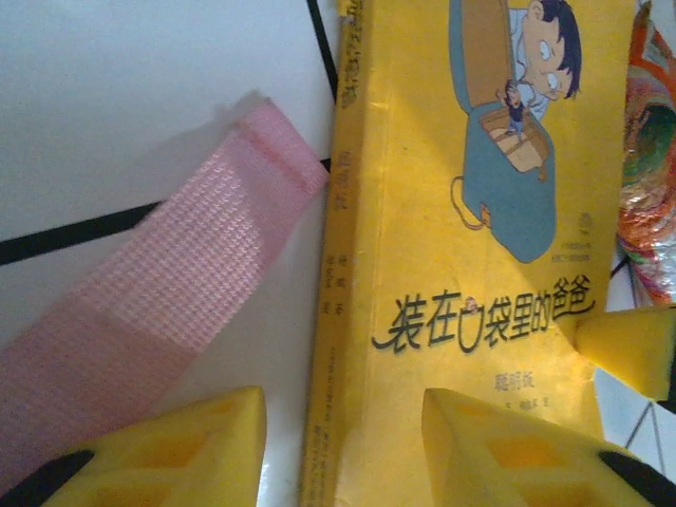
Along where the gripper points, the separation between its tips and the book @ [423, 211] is 0.038m.
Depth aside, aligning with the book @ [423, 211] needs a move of 0.022m right and 0.033m up.
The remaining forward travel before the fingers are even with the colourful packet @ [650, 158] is 0.136m.
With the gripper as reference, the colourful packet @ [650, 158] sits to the right.
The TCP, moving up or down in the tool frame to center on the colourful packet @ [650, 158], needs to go 0.025m up.
